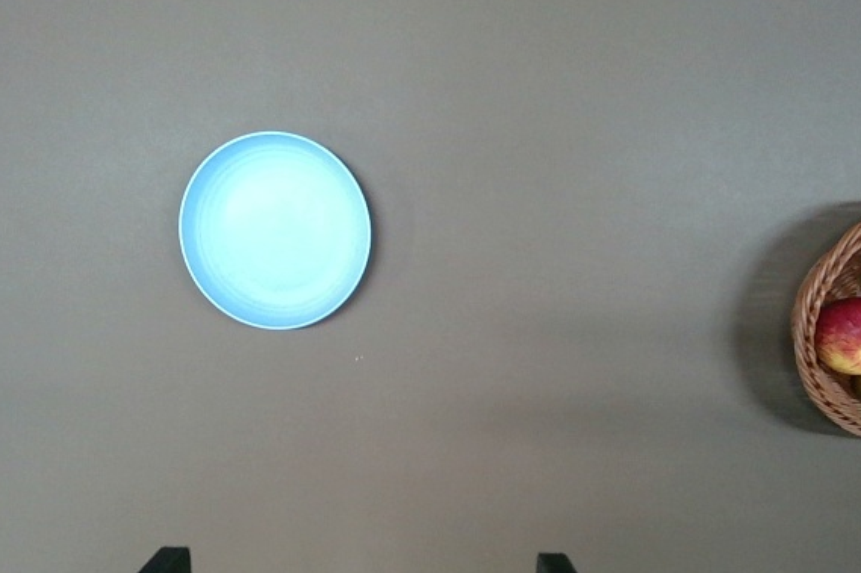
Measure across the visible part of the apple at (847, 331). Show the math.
Physical span ≈ 7.3 cm
Edge pixels: (847, 298), (847, 374)
Span in the image = 374 − 298 = 76 px
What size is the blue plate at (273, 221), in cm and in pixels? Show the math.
Physical span ≈ 19.9 cm
Edge pixels: (274, 132), (274, 328)
Span in the image = 328 − 132 = 196 px
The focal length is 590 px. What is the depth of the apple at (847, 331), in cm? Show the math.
Depth = focal length × physical span / span in the image = 590 × 7.3 / 76 = 56.7 cm
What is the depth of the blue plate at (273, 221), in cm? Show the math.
Depth = focal length × physical span / span in the image = 590 × 19.9 / 196 = 59.9 cm
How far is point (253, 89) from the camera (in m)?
0.593
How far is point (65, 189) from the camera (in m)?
0.622
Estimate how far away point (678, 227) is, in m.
0.607
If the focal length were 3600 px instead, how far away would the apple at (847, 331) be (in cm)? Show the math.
Depth = focal length × physical span / span in the image = 3600 × 7.3 / 76 = 345.8 cm
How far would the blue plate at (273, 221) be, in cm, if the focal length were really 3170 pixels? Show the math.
Depth = focal length × physical span / span in the image = 3170 × 19.9 / 196 = 321.9 cm
